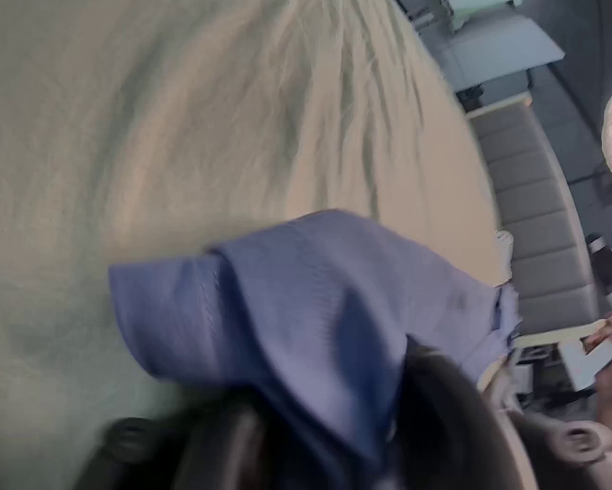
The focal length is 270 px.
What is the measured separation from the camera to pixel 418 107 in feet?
1.16

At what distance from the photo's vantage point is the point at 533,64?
158.9cm

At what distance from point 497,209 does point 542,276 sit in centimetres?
35.0

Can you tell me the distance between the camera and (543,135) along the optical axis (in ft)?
2.69

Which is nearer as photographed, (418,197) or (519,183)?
(418,197)

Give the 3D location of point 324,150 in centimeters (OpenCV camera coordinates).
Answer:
(1.0, -5.6, 15.1)

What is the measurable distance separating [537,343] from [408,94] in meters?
1.01

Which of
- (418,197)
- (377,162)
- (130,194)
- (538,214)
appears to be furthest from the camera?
(538,214)

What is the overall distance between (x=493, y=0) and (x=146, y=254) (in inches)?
175.16

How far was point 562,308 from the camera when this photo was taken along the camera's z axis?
663mm

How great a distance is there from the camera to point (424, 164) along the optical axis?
29.4cm

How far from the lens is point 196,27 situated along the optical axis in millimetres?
96

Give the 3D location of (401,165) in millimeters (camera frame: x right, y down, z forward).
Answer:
(92, -77, 241)

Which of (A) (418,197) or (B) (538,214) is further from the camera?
(B) (538,214)

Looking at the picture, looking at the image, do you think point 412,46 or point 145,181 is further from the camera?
point 412,46

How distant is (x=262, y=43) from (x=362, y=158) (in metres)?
0.11

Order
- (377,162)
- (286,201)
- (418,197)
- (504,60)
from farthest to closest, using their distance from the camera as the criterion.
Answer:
1. (504,60)
2. (418,197)
3. (377,162)
4. (286,201)

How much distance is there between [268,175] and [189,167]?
0.04 m

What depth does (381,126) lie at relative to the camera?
0.737 feet

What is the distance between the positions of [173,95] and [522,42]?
3.68 m

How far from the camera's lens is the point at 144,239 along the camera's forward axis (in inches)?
2.91

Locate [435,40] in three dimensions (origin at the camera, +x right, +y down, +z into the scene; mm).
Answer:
(1742, -2941, 2763)

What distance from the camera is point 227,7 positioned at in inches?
4.34
